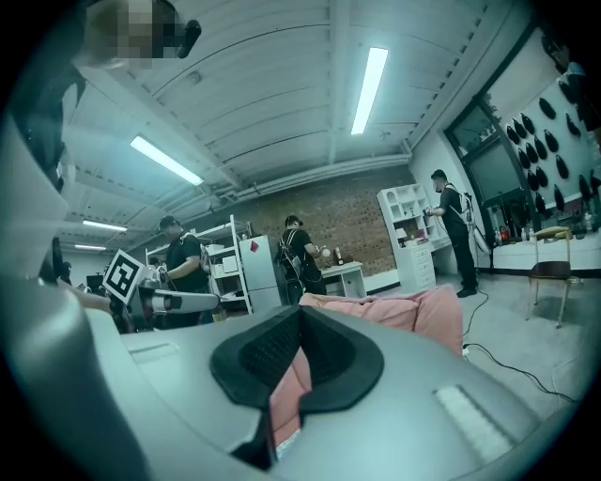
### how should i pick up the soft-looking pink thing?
gently pinch a fold and lift slowly

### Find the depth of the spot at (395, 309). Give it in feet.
1.3

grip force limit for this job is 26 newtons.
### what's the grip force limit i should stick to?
the grip force limit is 26 newtons.

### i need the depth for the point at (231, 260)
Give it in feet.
7.3

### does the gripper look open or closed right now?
hard to tell from this view

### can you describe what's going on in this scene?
it's a fisheye view of a workshop-like room with a brick wall, white shelving and long ceiling lights. several people in dark clothes are standing around, some wearing harness-like straps and working at tables or shelves. a pink, fabric-like item sits just beyond the gray device in front.

